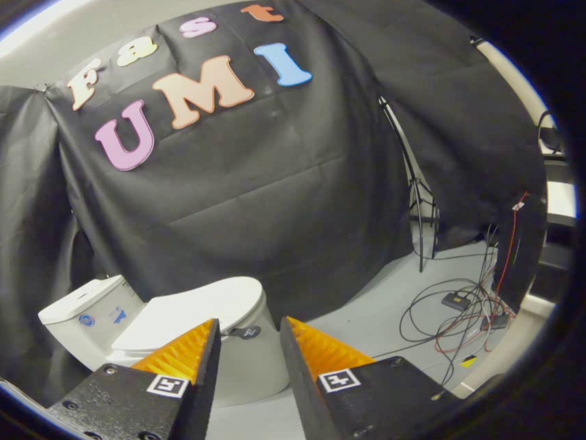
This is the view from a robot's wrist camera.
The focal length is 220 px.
Looking at this photo, is the pale floor at (377, 320) or the small dark round sticker at (247, 330) farther from where the picture was taken?
(a) the pale floor (b) the small dark round sticker
-> (a)
Do you think the black cloth wall at (252, 197) or the tank at (88, 317) is closer to the camera?
(a) the black cloth wall (b) the tank
-> (b)
Given the thin stand at (418, 209) and pixel (279, 92), return the one farther from the camera.
(a) pixel (279, 92) (b) the thin stand at (418, 209)
-> (b)
What's the as-the-crow-flies distance from the small dark round sticker at (247, 330) to the pale floor at (377, 320)?
(a) 64.7 inches (b) 26.7 inches (c) 41.5 inches (d) 17.1 inches
-> (b)
Camera-to-pixel (75, 243) range?
(a) 21.0 inches (b) 10.9 inches
-> (a)
Which lies at the greater depth: pixel (126, 364) or pixel (141, 100)?
(a) pixel (141, 100) (b) pixel (126, 364)
-> (a)
